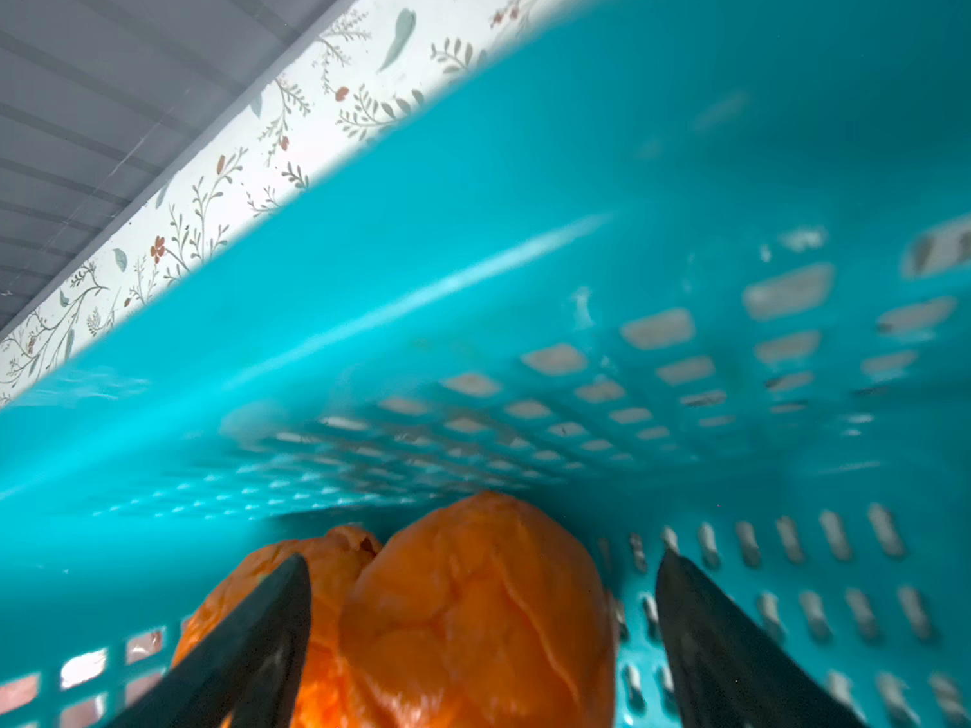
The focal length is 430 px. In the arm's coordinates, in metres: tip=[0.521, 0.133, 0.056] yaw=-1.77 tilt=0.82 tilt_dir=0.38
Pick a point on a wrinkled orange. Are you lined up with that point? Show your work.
Wrinkled orange: at (473, 611)
Where the gripper would land, going straight down: (493, 582)
Error right in the image ~ 0.002 m
Error up in the image ~ -0.002 m
Image right, in the arm's axes = (cos(yaw), sin(yaw)) = (cos(-1.77), sin(-1.77)) = (-0.198, -0.980)
Image up, in the arm's axes = (-sin(yaw), cos(yaw)) = (0.980, -0.198)
Move = error right * image right + error up * image up = 0.002 * (-0.198, -0.980) + (-0.002) * (0.980, -0.198) = (-0.002, -0.002) m
Target = tip + move = (0.521, 0.133) + (-0.002, -0.002) = (0.519, 0.131) m
Length of the move = sqrt((-0.002)**2 + (-0.002)**2) = 0.003 m
Lined up (within 0.02 m)? 0.003 < 0.02, so yes
